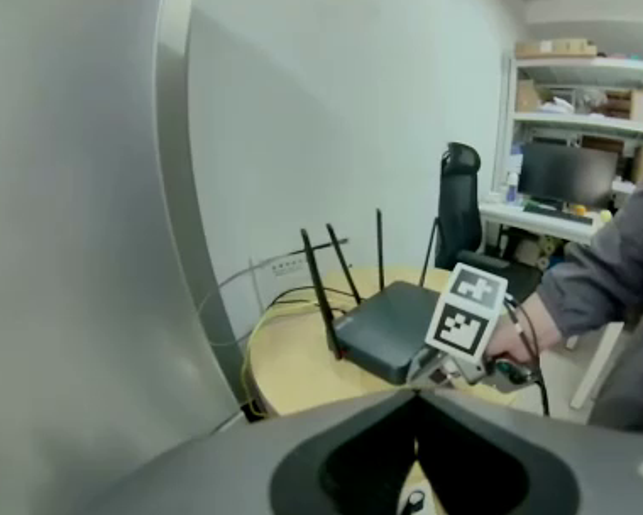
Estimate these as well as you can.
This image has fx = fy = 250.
distance to the spot at <530, 75> minus distance to the spot at <445, 366>: 1074 millimeters.
distance to the spot at <518, 292> minus distance to the router at <391, 324>: 504 millimeters.
distance to the spot at <383, 117> minus distance to the spot at <290, 161>: 111 millimeters.
distance to the spot at <337, 138> minus distance to the spot at <249, 60>: 181 millimeters.
3D dist the router at <391, 324> to the spot at <383, 117>: 691 millimeters.
